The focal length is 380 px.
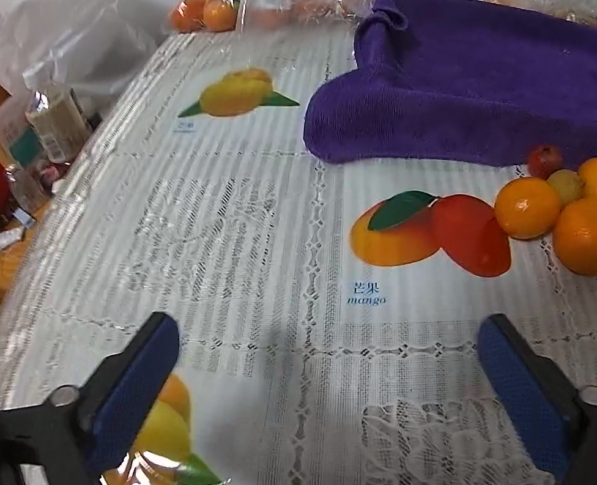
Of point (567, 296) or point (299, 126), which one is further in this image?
point (299, 126)

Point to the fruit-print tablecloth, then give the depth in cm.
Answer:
(243, 215), 19.8 cm

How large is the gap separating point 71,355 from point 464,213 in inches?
8.41

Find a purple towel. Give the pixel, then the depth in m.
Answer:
(488, 87), 0.245 m

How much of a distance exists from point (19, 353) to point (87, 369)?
0.05 metres

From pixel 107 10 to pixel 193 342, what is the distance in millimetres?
429

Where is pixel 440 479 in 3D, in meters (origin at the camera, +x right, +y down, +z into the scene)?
(0.050, 0.090, 0.113)

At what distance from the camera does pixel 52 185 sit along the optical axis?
0.47 metres

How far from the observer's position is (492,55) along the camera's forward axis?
277 millimetres

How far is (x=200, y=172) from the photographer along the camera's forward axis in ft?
0.72

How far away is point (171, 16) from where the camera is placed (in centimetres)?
34.3

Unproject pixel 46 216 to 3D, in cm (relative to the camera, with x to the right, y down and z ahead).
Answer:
(-17.1, -1.4, 21.3)

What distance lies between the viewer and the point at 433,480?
113 millimetres

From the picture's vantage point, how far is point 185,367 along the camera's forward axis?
151 mm

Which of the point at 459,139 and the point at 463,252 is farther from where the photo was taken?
the point at 459,139

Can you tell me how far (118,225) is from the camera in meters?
0.20

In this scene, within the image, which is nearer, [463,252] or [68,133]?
[463,252]

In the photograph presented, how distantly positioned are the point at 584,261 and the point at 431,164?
0.343 ft

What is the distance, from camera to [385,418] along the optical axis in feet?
0.43
